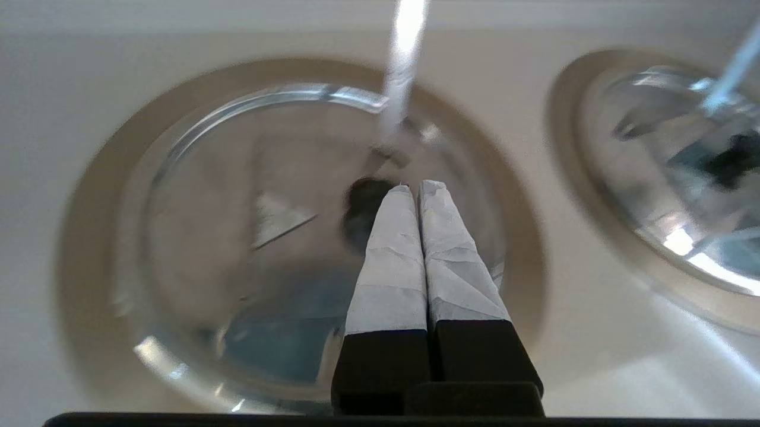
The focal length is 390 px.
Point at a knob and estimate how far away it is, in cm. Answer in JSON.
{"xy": [358, 208], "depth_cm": 25.7}
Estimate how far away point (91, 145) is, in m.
0.26
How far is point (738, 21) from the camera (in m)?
0.50
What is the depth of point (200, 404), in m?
0.20
